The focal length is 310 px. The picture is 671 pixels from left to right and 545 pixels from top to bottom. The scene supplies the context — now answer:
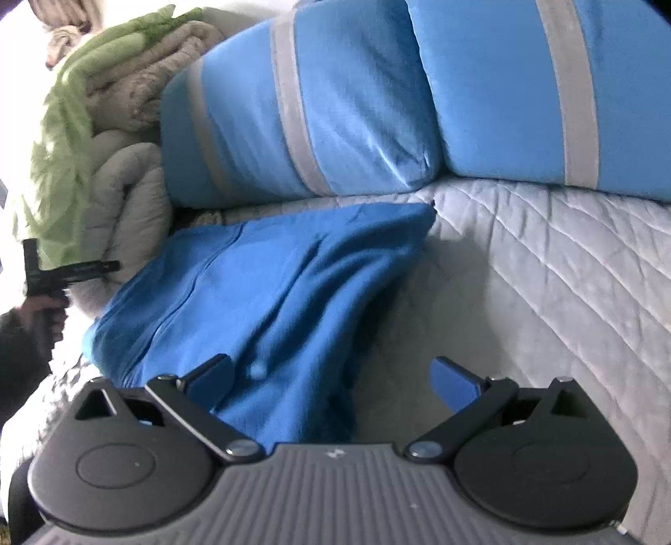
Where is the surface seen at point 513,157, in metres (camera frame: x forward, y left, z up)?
(0.297, -0.205, 0.145)

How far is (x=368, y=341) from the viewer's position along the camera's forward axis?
0.289m

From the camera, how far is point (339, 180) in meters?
0.445

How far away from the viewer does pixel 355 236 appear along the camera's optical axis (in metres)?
0.271

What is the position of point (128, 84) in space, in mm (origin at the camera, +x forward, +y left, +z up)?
(509, 497, 477)

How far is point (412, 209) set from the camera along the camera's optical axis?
0.291m

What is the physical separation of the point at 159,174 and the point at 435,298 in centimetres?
63.3

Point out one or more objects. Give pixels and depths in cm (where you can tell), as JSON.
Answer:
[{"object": "fleece garment", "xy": [269, 293]}, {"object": "quilted bed cover", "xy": [545, 268], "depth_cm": 25.4}]

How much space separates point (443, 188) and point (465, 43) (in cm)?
19.5

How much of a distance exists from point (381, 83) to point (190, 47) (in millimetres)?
662

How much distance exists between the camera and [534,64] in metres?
0.213

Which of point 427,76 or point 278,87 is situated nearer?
point 427,76

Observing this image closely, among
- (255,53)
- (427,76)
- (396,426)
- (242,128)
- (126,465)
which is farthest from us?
(242,128)

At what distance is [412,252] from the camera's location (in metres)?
0.277

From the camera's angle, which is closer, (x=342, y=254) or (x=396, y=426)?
(x=396, y=426)

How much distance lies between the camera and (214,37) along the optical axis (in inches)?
26.37

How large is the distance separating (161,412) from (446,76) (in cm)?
39.8

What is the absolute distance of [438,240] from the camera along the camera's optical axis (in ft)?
1.093
